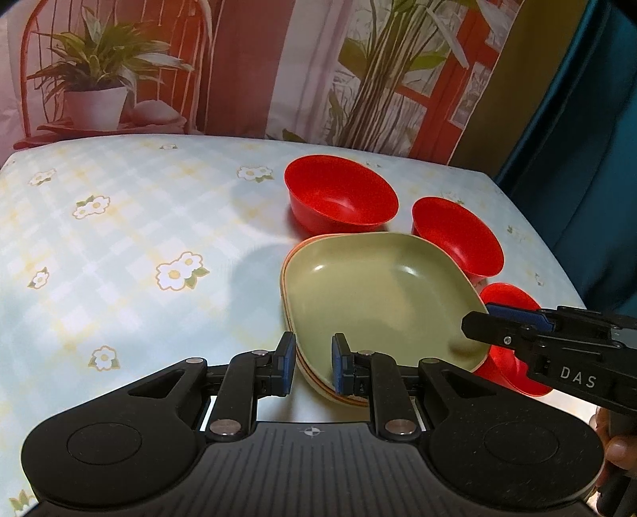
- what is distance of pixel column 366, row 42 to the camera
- Approx. 35.3 centimeters.
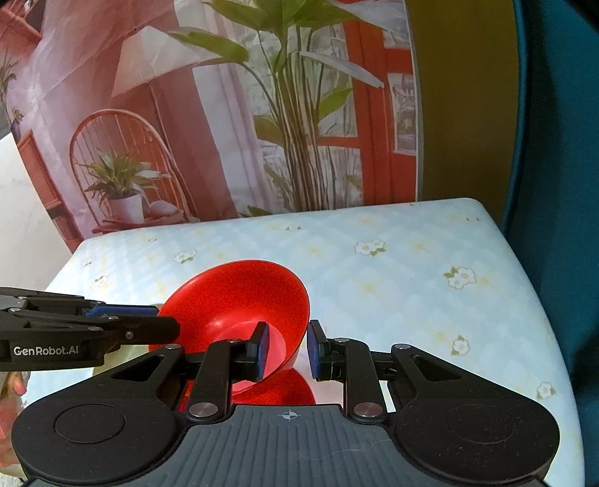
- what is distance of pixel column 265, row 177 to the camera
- Approx. 55.0 centimeters.
